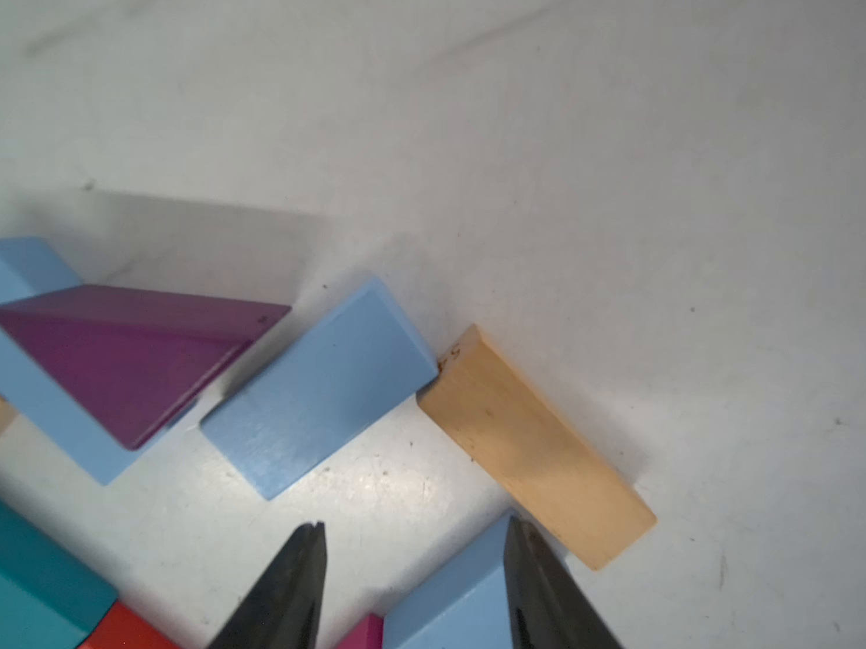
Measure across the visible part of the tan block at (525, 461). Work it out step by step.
Physical span ~ 2.4 cm
Edge pixels: (501, 485), (566, 422)
Apparent span = sqrt((566 - 501)**2 + (485 - 422)**2) = 91 px
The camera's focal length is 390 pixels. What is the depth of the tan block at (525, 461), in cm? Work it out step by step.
Distance from the camera = focal length * physical span / apparent span = 390 * 2.4 / 91 = 10.3 cm
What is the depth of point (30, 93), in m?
0.10
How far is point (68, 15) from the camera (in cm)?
9.5
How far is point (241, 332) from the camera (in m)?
0.08
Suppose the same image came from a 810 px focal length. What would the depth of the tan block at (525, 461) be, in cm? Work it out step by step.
Distance from the camera = focal length * physical span / apparent span = 810 * 2.4 / 91 = 21.4 cm
